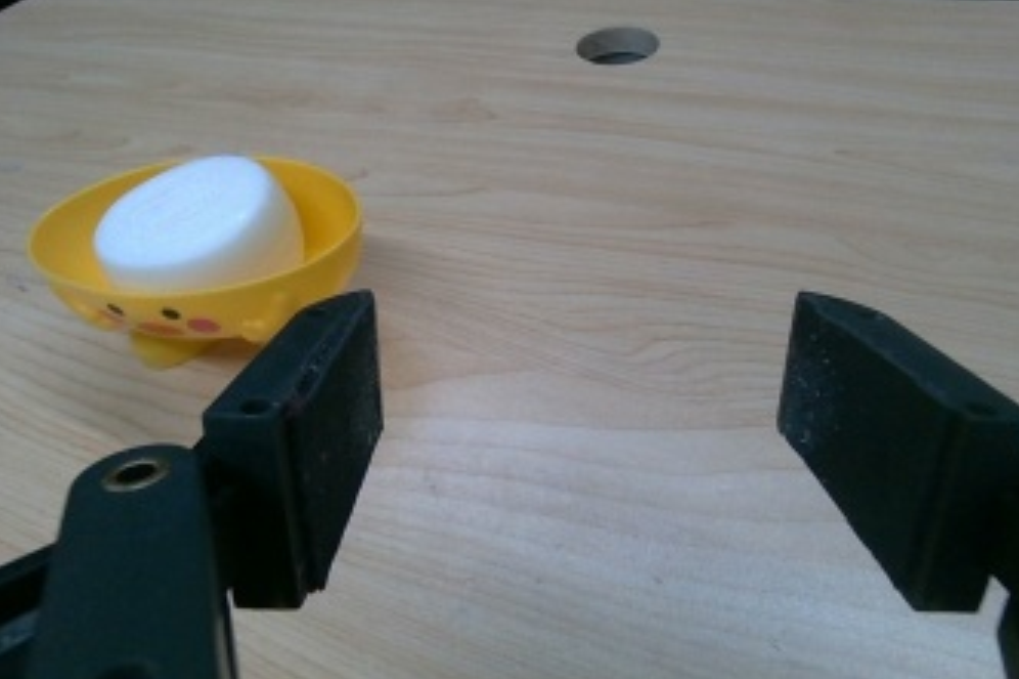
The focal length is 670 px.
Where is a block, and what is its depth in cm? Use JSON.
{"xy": [197, 222], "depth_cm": 22.0}
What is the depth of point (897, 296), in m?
0.246
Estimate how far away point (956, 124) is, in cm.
31.3
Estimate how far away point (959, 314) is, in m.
0.237
